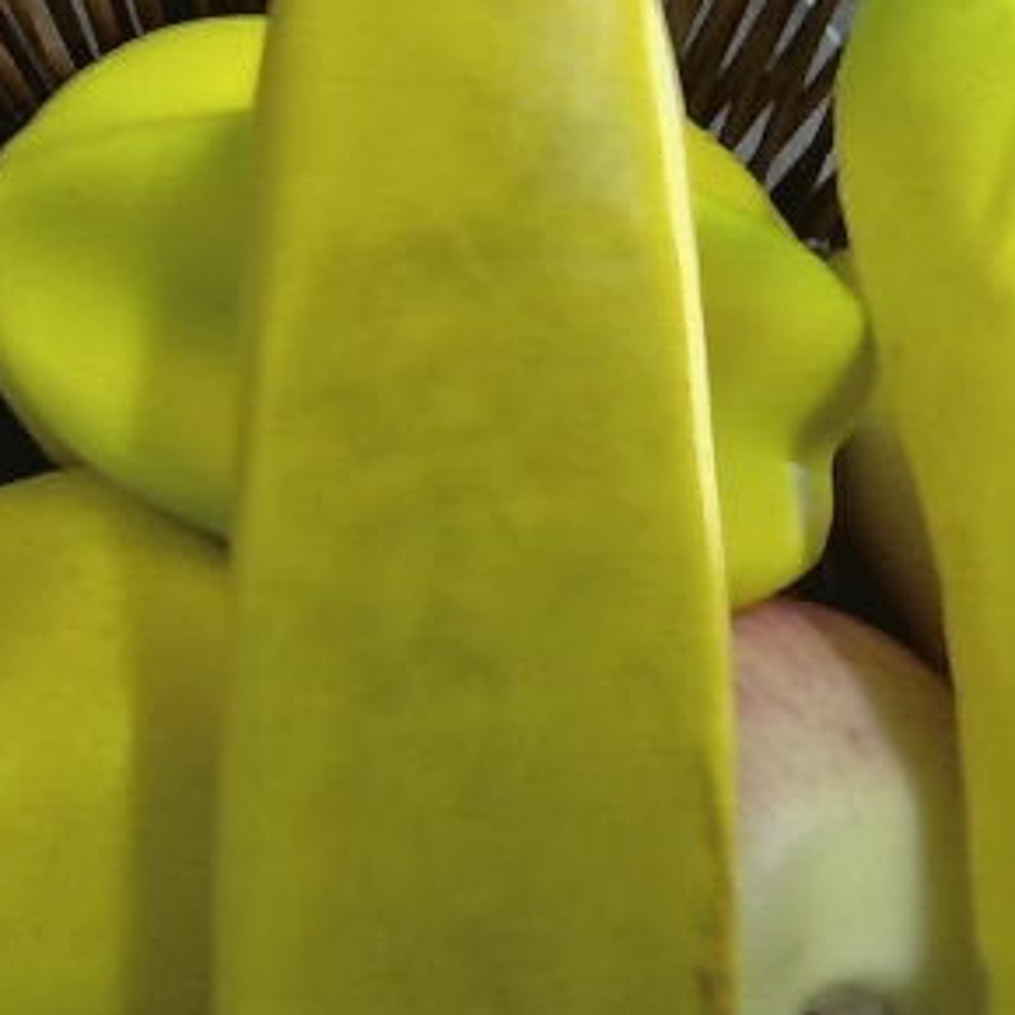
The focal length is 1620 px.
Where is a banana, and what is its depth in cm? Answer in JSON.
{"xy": [477, 971], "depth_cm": 10.3}
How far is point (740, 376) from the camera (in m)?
0.17
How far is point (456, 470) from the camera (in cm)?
10.7
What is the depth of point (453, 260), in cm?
10.9
